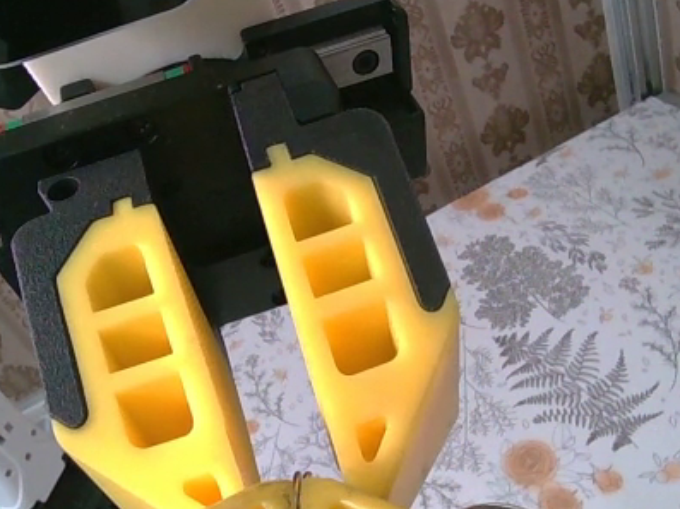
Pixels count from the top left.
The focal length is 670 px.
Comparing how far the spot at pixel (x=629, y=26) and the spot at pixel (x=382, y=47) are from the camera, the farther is the spot at pixel (x=629, y=26).
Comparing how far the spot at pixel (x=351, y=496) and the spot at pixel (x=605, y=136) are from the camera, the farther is the spot at pixel (x=605, y=136).
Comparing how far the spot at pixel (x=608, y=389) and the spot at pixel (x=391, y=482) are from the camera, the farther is the spot at pixel (x=608, y=389).
